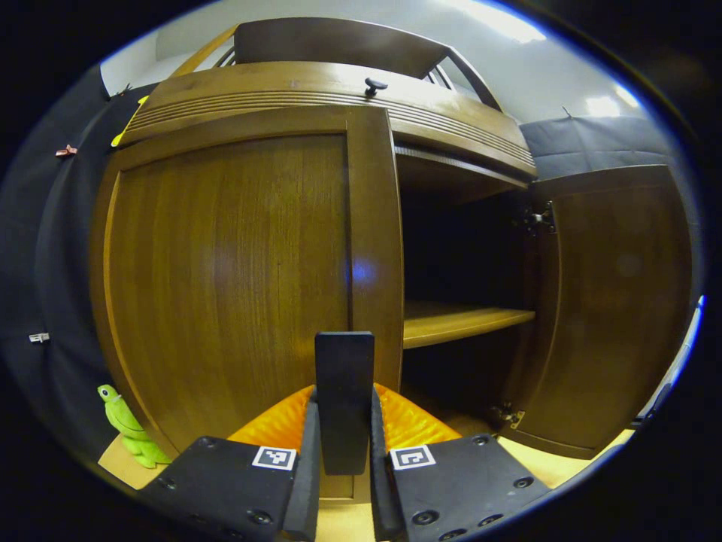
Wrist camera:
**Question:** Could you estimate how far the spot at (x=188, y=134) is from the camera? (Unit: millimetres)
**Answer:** around 126 millimetres

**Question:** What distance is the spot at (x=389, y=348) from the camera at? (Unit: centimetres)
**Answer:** around 14.8 centimetres

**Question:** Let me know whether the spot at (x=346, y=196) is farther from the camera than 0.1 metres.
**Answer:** yes

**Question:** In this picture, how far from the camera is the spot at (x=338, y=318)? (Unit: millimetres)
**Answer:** around 153 millimetres

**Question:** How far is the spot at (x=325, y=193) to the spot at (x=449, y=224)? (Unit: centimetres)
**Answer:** around 41.5 centimetres

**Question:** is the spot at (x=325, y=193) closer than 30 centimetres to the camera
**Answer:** yes

